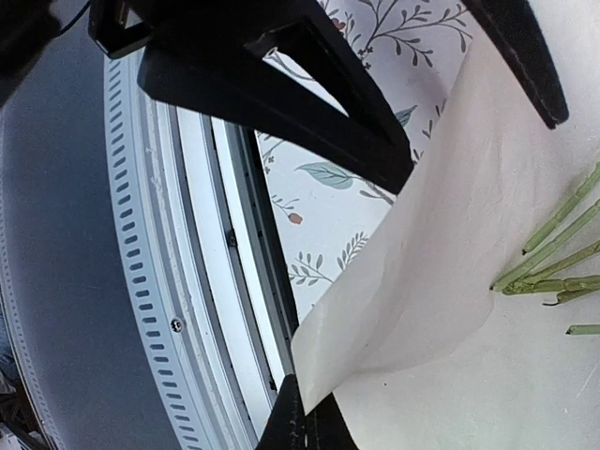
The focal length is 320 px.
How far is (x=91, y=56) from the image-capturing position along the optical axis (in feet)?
0.855

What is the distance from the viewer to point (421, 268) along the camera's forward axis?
15.9cm

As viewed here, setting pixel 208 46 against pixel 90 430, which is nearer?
pixel 208 46

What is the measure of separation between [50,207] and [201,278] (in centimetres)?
24.0

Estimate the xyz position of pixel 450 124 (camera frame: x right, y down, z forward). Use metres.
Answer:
(0.078, -0.052, 0.151)

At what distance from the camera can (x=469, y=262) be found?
5.90 inches

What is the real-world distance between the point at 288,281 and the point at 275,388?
0.078 m

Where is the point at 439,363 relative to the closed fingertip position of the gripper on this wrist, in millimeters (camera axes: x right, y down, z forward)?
(75, 26, 62)

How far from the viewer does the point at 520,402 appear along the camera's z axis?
0.448 feet

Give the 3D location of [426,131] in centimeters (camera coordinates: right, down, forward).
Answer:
(6.6, -4.9, 15.7)

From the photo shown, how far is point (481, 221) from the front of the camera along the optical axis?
0.148 meters

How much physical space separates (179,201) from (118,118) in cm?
10.9

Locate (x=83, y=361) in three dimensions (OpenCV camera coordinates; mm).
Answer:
(-240, 152, 273)

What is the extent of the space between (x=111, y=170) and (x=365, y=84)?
237 mm

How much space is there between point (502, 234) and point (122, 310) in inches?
11.19

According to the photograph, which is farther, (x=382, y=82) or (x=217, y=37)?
(x=382, y=82)

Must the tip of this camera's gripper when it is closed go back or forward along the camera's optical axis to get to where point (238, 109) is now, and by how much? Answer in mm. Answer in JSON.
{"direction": "back", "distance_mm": 22}

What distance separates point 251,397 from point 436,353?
126mm

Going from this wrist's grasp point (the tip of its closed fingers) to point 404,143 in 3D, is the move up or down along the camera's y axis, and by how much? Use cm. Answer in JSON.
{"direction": "up", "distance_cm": 7.6}

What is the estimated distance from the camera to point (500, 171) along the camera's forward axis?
143mm

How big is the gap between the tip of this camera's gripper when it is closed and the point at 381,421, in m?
0.111

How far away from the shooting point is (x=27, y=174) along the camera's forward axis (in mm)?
318

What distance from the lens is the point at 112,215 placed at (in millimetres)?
240

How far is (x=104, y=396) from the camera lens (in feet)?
0.863

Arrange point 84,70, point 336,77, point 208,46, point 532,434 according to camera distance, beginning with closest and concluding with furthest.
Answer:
point 208,46
point 336,77
point 532,434
point 84,70

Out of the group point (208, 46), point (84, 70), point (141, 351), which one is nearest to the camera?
point (208, 46)

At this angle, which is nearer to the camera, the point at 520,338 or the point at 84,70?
the point at 520,338
